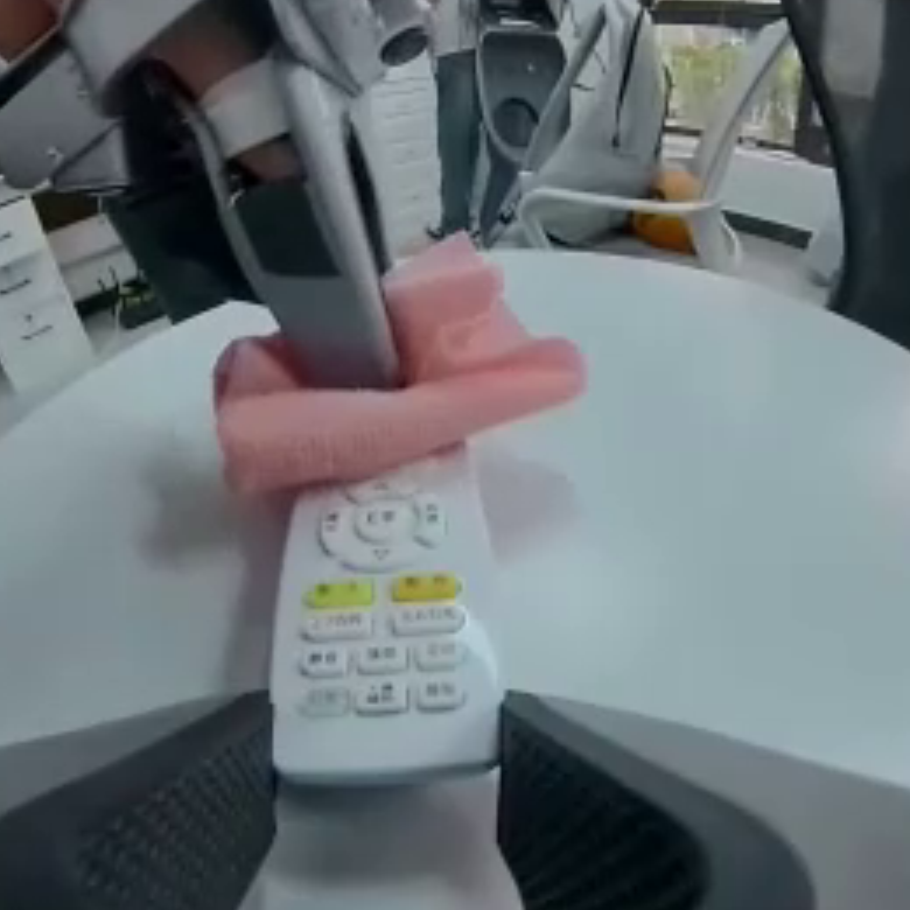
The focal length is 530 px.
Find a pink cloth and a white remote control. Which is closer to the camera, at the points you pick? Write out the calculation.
Pink cloth: pixel (400, 418), depth ≈ 14.6 cm
White remote control: pixel (376, 624), depth ≈ 11.6 cm
Depths: 11.6 < 14.6
Answer: white remote control
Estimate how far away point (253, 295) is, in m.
0.16
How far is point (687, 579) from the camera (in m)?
0.14
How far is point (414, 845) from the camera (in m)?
0.10
